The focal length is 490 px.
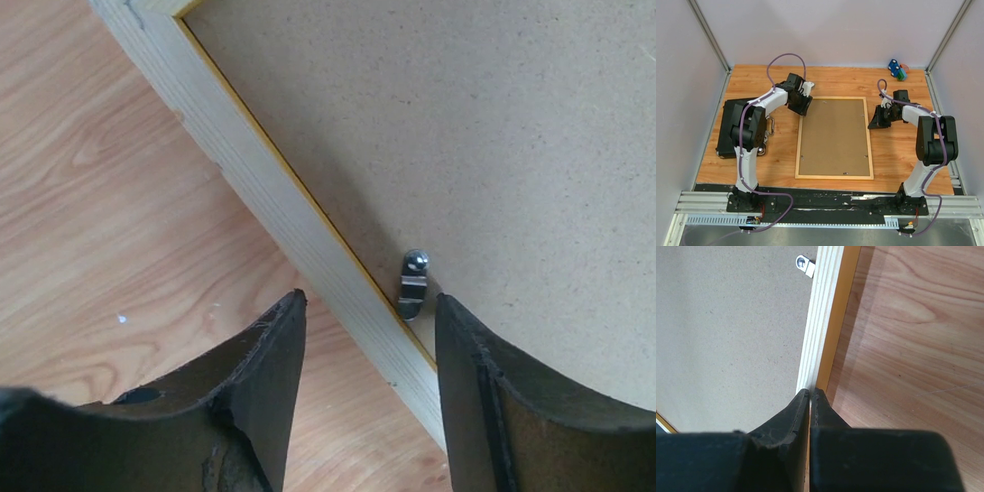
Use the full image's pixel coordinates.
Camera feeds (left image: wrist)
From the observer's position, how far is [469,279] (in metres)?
0.16

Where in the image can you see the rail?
[248,154]

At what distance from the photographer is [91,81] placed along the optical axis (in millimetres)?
138

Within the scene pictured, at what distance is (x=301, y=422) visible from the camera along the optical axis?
7.23 inches

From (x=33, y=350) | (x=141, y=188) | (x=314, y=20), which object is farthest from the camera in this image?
(x=33, y=350)

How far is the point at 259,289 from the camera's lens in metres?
0.16

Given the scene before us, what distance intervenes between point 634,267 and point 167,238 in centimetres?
15.4

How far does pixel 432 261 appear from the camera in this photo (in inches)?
6.14

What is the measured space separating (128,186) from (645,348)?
0.604ft

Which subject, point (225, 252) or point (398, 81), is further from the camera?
point (225, 252)

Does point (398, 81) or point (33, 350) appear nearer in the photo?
point (398, 81)

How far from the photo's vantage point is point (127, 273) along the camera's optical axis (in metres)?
0.16

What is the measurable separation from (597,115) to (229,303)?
0.13 metres

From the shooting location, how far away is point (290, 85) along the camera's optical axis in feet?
0.44

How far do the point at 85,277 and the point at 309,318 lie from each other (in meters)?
0.07

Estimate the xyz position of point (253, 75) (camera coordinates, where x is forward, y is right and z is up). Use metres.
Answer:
(0.132, -0.020, 0.046)

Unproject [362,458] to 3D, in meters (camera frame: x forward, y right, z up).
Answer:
(0.190, 0.014, -0.084)

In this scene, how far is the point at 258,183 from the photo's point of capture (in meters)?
0.13
